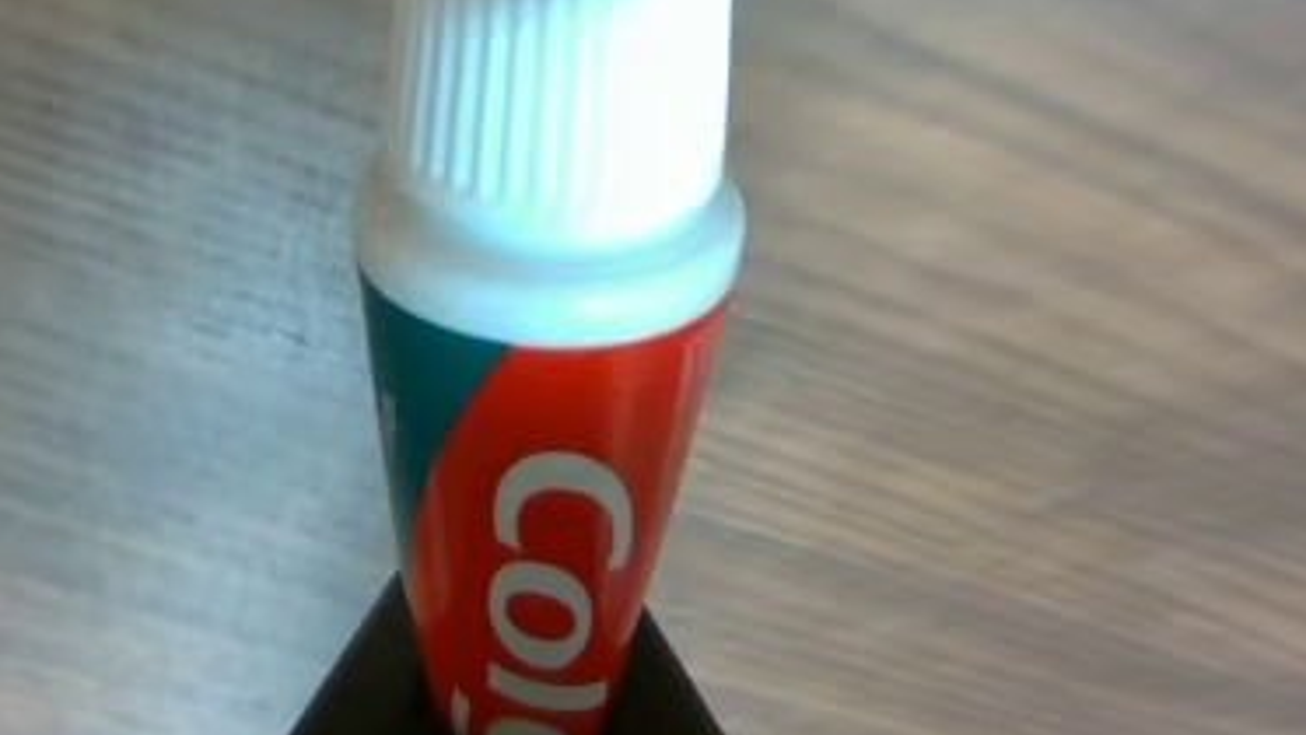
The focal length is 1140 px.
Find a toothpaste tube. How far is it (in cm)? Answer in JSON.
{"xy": [551, 204], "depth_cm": 5.8}
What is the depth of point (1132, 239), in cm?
12.3
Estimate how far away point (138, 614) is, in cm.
15.1
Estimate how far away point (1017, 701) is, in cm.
16.4
